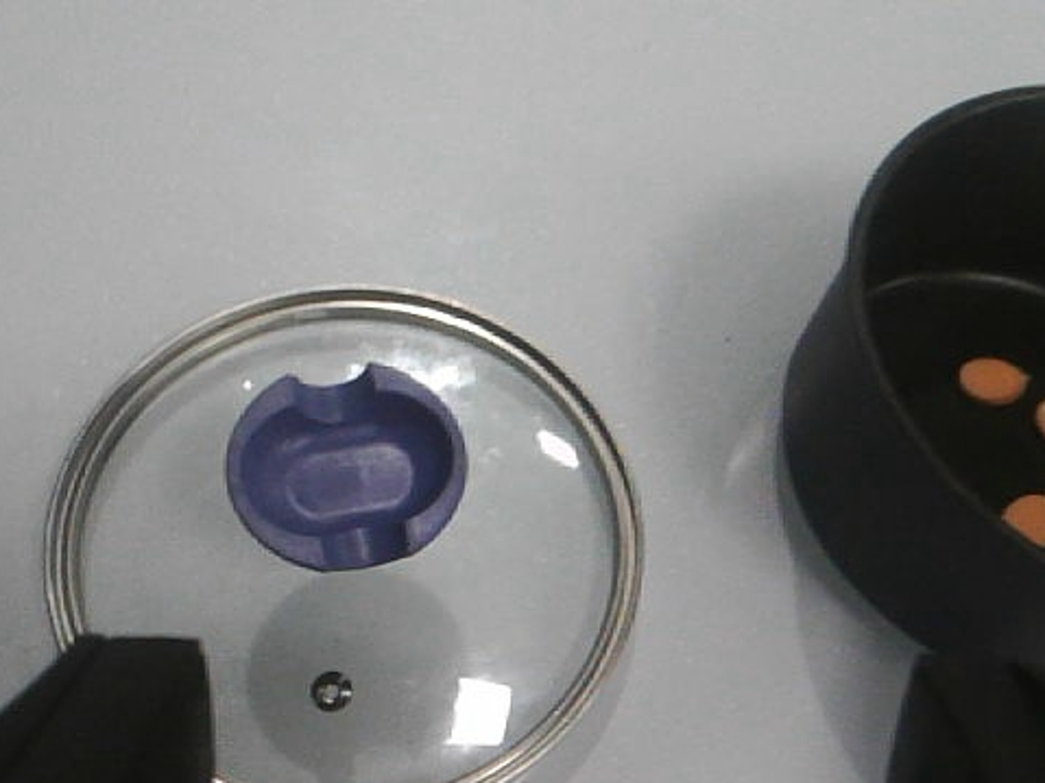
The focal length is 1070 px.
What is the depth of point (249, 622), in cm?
31.6
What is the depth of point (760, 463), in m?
0.356
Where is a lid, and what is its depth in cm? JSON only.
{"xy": [352, 489], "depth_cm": 28.4}
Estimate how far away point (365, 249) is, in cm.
37.6
